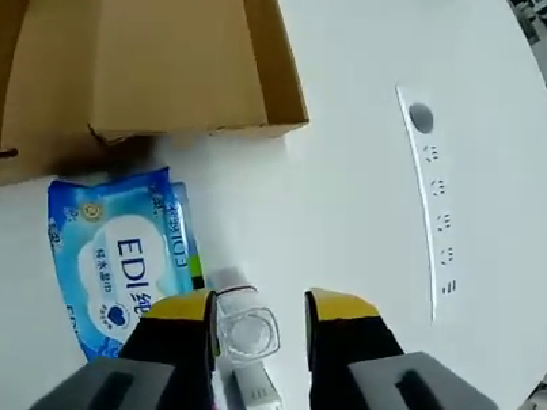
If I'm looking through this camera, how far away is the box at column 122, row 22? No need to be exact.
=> 16 centimeters.
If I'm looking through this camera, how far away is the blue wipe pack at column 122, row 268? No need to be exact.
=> 19 centimeters.
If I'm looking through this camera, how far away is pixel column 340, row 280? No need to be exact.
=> 27 centimeters.
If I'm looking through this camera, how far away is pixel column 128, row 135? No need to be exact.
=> 15 centimeters.
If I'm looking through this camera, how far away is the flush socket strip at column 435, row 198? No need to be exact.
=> 30 centimeters.
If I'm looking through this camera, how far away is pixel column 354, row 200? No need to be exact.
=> 27 centimeters.
